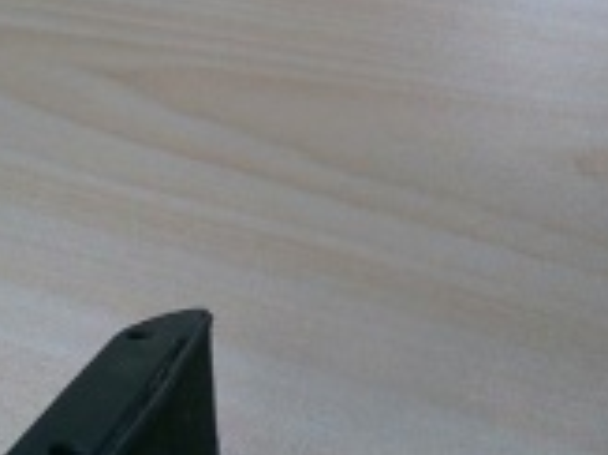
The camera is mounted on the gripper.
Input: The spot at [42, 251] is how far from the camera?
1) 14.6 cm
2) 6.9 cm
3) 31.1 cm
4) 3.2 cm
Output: 1
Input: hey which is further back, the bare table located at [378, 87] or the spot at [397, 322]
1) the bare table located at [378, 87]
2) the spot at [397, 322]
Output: 1
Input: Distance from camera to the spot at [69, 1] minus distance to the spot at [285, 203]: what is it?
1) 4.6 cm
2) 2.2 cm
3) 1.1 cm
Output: 1
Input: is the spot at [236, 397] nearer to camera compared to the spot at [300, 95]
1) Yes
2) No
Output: 1
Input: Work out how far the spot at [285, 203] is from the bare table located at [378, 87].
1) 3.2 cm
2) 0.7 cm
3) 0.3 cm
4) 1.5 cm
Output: 1
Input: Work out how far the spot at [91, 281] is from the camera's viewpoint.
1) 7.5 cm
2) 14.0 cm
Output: 2
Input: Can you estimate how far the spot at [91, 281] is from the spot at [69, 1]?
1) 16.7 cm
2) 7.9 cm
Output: 2
